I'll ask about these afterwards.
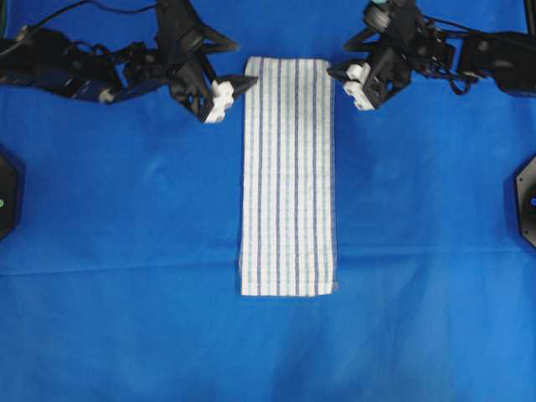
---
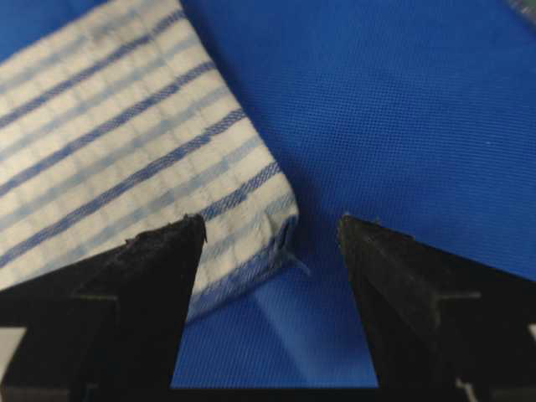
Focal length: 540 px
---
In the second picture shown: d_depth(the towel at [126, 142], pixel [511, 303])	0.14 m
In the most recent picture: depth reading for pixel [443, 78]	0.23 m
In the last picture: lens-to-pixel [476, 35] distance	0.24 m
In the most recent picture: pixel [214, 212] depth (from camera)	0.21 m
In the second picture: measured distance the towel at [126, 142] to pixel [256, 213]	0.06 m
